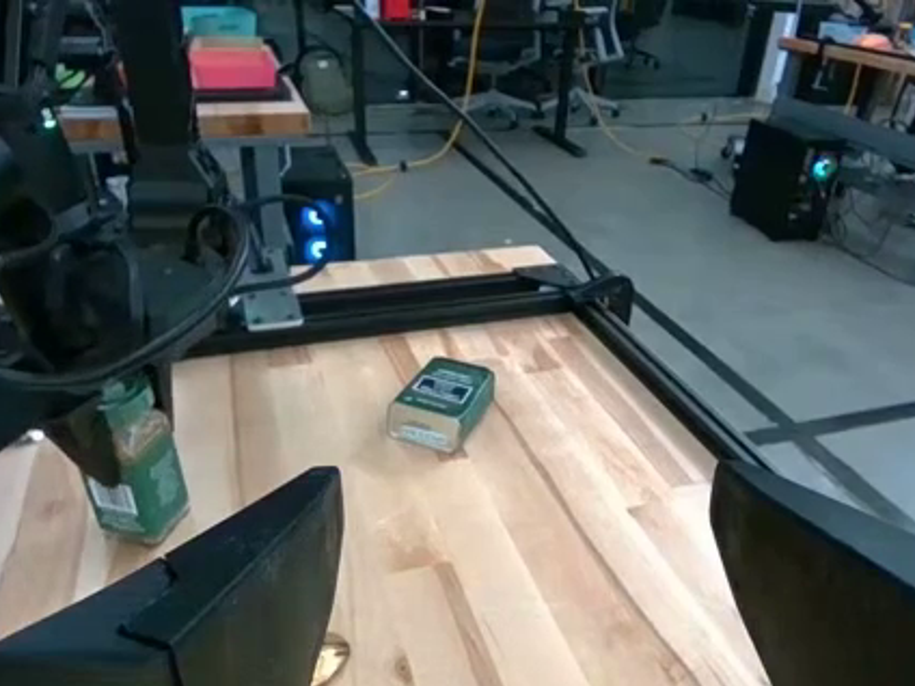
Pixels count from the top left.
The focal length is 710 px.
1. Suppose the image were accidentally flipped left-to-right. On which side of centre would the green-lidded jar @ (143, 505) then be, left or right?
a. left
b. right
b.
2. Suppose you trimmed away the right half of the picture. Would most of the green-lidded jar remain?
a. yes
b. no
a.
